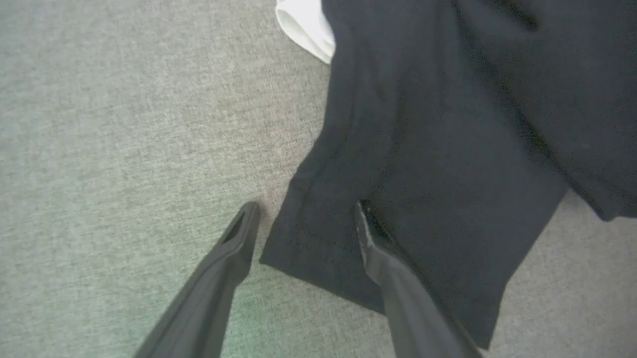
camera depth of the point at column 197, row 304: 60mm
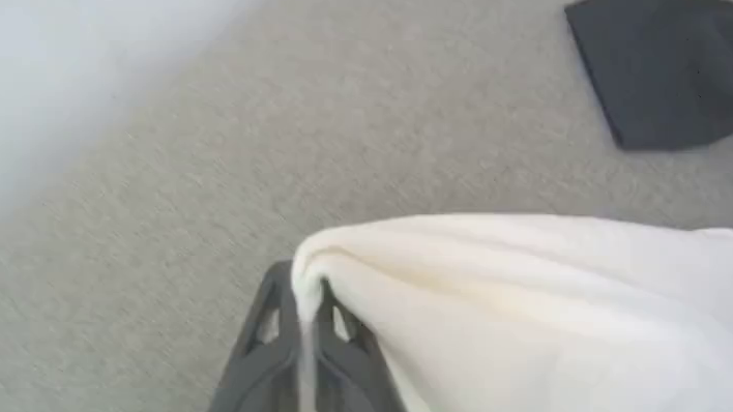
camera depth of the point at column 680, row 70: 310mm
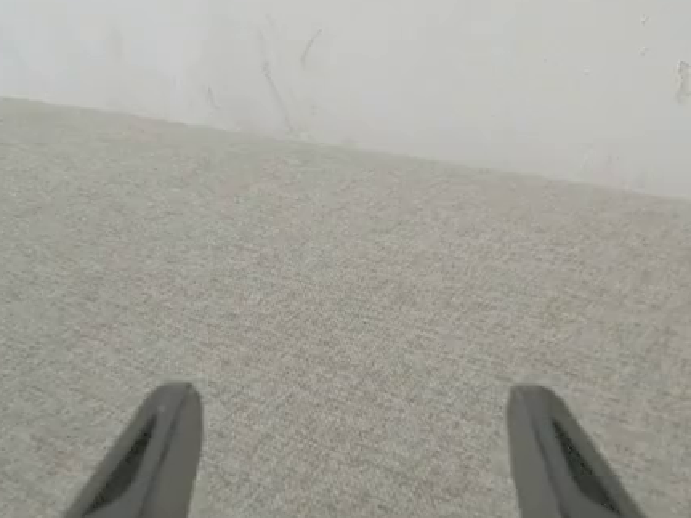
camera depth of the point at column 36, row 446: 167mm
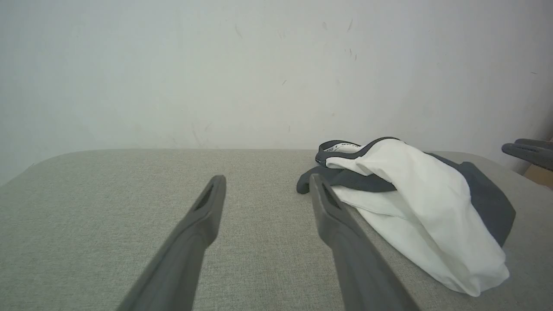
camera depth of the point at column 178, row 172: 353mm
